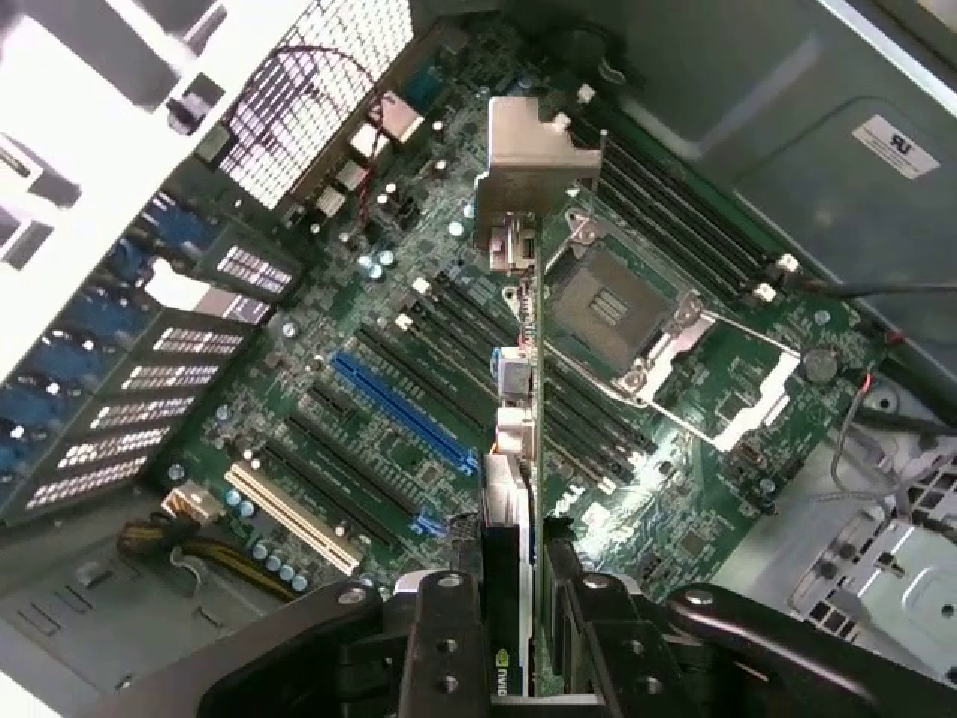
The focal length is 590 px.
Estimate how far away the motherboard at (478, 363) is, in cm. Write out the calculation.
Real size: about 29.8 cm
Edges: (301, 232), (731, 550)
Size in pixels = sqrt((731 - 301)^2 + (550 - 232)^2) = 535 px
Distance from the camera = focal length * real size / size in pixels = 590 * 29.8 / 535 = 32.9 cm
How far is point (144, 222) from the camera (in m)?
0.200
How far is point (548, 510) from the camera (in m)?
0.331
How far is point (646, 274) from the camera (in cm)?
33.0
